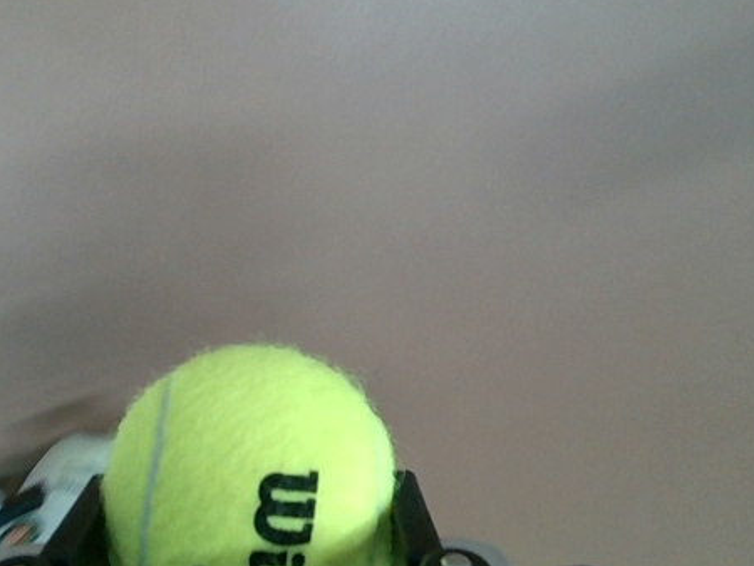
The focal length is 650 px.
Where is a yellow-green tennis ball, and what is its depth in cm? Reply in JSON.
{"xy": [248, 484], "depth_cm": 12.6}
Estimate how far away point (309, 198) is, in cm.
42.8
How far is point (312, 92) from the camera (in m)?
0.408
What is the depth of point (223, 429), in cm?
13.1
